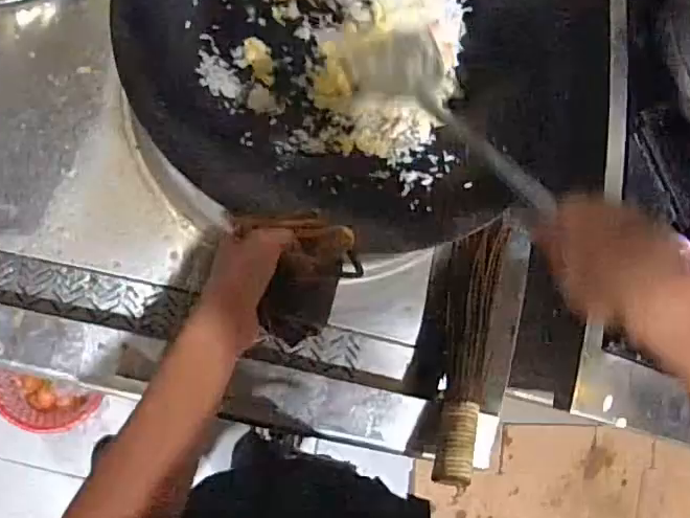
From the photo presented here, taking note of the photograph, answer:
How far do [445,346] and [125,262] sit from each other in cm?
37.1

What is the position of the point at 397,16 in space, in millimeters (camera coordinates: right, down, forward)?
(68, -278, 705)

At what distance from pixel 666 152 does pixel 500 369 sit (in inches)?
14.38

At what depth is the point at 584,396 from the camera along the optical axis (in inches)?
27.73

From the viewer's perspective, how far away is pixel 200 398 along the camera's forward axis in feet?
1.43

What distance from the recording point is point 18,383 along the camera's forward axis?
1109mm

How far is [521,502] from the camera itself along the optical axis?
1482 mm

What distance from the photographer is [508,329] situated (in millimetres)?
744

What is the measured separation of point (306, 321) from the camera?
53.0 centimetres

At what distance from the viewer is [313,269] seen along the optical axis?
51.6cm

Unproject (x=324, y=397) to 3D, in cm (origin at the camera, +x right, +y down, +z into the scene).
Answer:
(-2.1, 14.7, 67.8)

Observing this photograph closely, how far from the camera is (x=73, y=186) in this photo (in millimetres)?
670

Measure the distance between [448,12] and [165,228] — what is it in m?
0.41

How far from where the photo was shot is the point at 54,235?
65.8 centimetres

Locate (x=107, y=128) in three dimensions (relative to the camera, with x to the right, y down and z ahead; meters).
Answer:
(-0.262, -0.155, 0.689)
